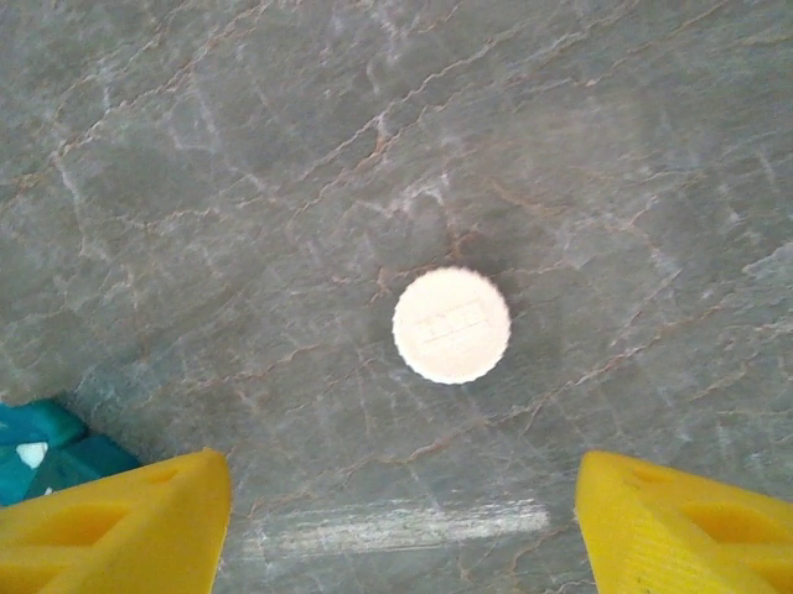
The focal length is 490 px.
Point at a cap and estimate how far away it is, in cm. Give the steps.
Position in the image: (451, 326)
Opposite edges: (410, 367), (494, 283)
Size in the image = sqrt((494 - 410)^2 + (367 - 283)^2) = 119 px
True size: about 4.2 cm
Depth = focal length * true size / size in the image = 490 * 4.2 / 119 = 17.3 cm
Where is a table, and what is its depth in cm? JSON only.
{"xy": [248, 149], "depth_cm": 19.0}
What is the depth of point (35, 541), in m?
0.063
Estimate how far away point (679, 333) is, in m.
0.172
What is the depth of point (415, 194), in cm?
18.1
